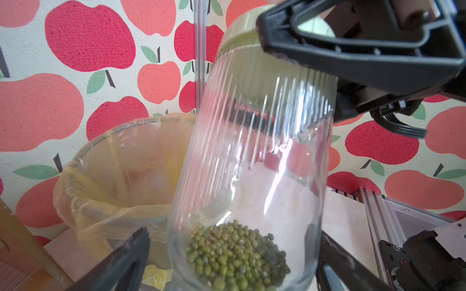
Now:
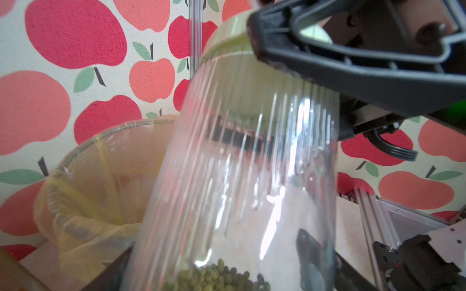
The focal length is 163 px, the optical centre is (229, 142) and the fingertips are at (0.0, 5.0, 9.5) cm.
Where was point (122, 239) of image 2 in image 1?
[132, 220]
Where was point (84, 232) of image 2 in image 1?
[98, 213]
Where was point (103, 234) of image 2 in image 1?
[115, 213]
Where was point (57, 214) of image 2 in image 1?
[75, 198]
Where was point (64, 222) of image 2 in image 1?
[81, 204]
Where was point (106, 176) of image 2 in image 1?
[117, 170]
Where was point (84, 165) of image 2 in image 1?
[97, 159]
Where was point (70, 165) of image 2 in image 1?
[84, 157]
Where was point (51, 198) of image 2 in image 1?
[69, 184]
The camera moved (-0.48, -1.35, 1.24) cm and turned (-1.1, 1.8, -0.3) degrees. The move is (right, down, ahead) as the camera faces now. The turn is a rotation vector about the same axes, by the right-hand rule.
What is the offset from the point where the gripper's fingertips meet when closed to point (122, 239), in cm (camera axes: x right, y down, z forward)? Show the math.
Same point in image 1: (132, 220)
Lens distortion: small
Without the rotation = (132, 220) rotated by (1.1, -1.8, 0.3) degrees = (125, 217)
Disparity in y = 217 − 239 = -22 px
Pixels from centre = 217 − 142 = 75 px
Depth = (focal length × move down − pixels from centre × move ahead) ÷ disparity = (163 × (-1.35) − 75 × 1.24) ÷ (-22) = (-220.05 − 93) ÷ (-22) = -313.05 ÷ (-22) = 14.2 cm
Right of the camera ≈ -9.4 cm
Down from the camera ≈ 7.9 cm
From the fingertips = (right, down, depth) − fingertips = (-9.4, 7.9, 14.2) − (0.0, 5.0, 9.5) = (-9.4, 2.9, 4.7) cm
Between the fingers? no
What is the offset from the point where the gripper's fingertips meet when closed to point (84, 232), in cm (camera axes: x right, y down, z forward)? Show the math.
Same point in image 1: (98, 213)
Lens distortion: small, but non-square pixels can throw off triangulation
Estimated depth ≈ 15.0 cm
Right of the camera ≈ -13.4 cm
Down from the camera ≈ 7.8 cm
From the fingertips = (right, down, depth) − fingertips = (-13.4, 7.8, 15.0) − (0.0, 5.0, 9.5) = (-13.4, 2.8, 5.5) cm
Between the fingers? no
